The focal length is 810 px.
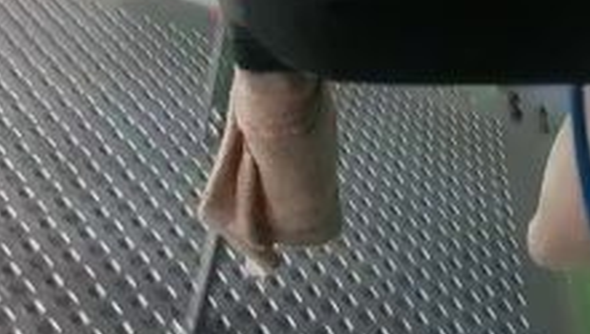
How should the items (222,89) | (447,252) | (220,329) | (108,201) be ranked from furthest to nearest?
(447,252) → (108,201) → (220,329) → (222,89)

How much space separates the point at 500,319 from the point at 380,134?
20.2 centimetres

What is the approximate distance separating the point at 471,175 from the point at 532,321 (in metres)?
0.160

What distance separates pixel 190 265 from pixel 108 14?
1.004 ft

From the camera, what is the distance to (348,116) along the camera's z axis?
2.040 ft

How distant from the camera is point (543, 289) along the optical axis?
483mm

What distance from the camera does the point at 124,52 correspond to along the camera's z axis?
0.618m

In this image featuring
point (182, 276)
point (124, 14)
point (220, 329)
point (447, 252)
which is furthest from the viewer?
point (124, 14)

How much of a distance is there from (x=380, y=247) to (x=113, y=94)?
21.2cm

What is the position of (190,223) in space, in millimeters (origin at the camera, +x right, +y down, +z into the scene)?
(-57, 31, 464)

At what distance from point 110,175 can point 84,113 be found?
0.068 meters

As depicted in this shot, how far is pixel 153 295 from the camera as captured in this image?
0.408 m

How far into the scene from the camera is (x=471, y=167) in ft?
1.966

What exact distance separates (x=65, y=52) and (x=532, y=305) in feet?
1.195

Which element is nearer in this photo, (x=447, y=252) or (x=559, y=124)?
(x=447, y=252)

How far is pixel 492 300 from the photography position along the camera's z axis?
0.462m

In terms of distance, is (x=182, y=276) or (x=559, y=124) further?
(x=559, y=124)

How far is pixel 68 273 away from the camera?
1.337 feet

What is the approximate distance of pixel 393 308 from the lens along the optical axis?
437 mm

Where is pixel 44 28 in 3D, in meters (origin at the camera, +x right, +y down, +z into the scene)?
(-0.181, -0.101, 0.620)

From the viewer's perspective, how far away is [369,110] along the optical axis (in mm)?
640

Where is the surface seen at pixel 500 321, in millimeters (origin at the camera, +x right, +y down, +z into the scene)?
(115, 88, 448)

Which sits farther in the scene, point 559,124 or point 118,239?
point 559,124
